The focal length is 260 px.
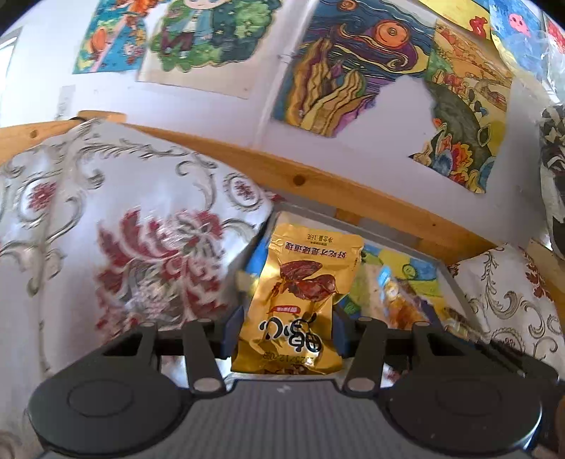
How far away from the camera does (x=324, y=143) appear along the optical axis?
486mm

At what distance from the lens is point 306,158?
1.635 feet

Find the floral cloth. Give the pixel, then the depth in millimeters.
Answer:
(134, 254), 229 millimeters

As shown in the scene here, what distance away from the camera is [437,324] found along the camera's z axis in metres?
0.308

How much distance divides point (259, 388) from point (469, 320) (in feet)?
1.415

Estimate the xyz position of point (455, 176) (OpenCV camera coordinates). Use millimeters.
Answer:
(394, -160, 499)

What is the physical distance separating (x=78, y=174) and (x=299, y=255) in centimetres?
25.1

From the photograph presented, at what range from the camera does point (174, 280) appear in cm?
24.5

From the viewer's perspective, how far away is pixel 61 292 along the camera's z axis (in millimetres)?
149

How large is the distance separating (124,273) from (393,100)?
545 millimetres

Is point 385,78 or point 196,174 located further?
point 385,78

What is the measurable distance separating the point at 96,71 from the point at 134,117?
199 millimetres

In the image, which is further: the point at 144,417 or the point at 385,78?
the point at 385,78

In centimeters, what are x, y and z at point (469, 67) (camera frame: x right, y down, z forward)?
(43.2, -41.8, 38.8)

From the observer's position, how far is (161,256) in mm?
248

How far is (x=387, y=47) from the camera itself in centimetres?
39.6

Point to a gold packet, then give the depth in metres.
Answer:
(300, 300), 0.147 metres

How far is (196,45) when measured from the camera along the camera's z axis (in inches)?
15.76

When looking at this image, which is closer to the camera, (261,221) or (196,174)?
(196,174)
